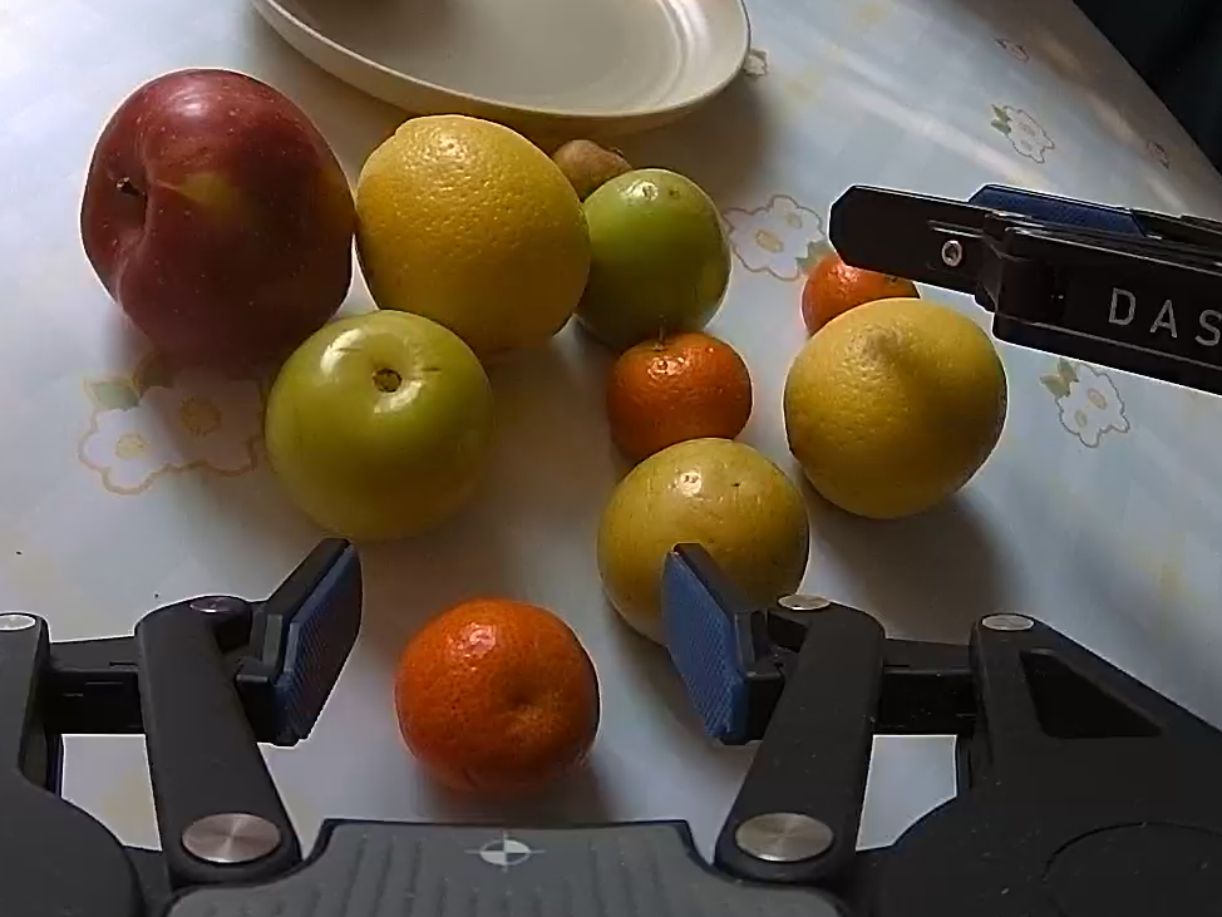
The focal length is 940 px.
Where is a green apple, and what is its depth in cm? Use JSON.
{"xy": [378, 423], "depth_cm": 17.7}
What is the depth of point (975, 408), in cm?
20.9
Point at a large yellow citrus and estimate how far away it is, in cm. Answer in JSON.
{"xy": [472, 235], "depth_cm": 20.2}
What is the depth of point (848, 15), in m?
0.425
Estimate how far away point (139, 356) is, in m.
0.214
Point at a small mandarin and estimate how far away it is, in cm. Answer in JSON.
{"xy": [497, 693], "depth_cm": 15.2}
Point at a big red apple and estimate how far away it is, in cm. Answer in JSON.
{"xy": [215, 235], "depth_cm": 18.1}
